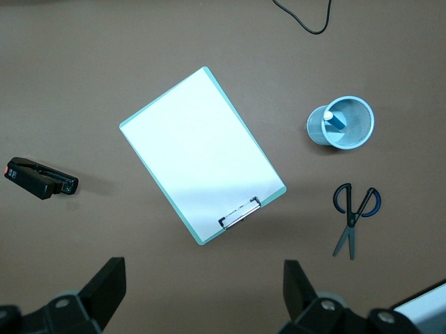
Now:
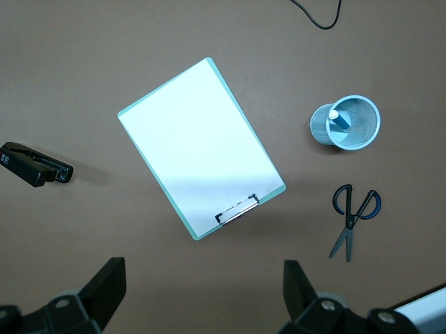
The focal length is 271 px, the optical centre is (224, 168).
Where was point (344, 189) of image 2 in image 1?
[344, 188]
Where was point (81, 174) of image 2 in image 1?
[86, 185]
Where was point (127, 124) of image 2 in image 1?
[129, 135]
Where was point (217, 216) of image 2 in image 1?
[220, 220]
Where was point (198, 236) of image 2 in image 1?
[202, 240]
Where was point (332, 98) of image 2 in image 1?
[327, 100]
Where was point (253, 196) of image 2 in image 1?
[254, 199]
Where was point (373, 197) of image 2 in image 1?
[372, 194]
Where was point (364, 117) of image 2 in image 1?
[359, 116]
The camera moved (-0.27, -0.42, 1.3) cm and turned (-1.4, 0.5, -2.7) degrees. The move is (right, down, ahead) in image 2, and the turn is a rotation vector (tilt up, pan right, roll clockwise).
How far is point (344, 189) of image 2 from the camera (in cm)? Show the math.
Same point in image 1: (344, 188)
Lens distortion: small
Without the rotation = (344, 188) rotated by (1.4, -0.5, 2.7) degrees = (340, 187)
Shift in x = 340 − 344 = -4 px, too small to triangulate
Estimated depth ≈ 54.6 cm
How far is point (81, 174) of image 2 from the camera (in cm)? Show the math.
Same point in image 1: (86, 185)
Lens distortion: small
Without the rotation = (86, 185) rotated by (1.4, -0.5, 2.7) degrees = (83, 172)
Shift in x = 83 − 81 = 2 px, too small to triangulate
Estimated depth ≈ 56.1 cm
